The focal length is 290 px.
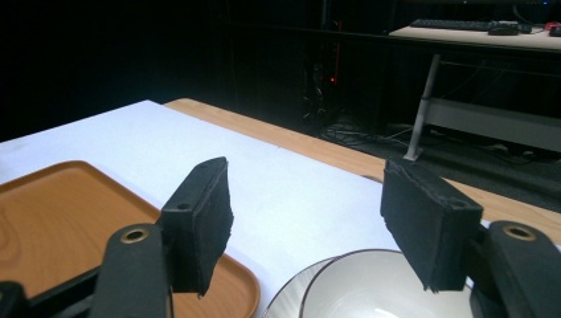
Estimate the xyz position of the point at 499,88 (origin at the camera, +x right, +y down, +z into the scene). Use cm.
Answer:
(110.4, -35.6, 143.6)

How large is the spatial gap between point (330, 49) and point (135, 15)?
1.24 meters

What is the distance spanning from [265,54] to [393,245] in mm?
1432

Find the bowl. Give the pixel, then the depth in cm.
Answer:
(371, 292), 20.3 cm

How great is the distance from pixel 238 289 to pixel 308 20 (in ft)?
4.92

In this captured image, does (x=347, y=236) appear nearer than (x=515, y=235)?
No

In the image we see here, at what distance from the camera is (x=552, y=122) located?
4.181 ft

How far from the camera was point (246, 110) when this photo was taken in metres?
1.71

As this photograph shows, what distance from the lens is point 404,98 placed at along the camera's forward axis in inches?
70.37

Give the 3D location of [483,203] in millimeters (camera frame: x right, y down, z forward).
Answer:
(272, 59, 381)

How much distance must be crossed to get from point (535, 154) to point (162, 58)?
207.8cm

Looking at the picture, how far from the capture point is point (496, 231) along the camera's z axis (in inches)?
2.45

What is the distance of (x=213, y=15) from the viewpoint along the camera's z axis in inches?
55.47

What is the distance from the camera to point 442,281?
0.07 meters

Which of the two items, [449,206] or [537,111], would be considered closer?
[449,206]

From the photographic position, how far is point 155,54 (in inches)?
48.56

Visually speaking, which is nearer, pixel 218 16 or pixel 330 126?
pixel 218 16

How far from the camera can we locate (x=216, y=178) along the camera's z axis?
85 mm
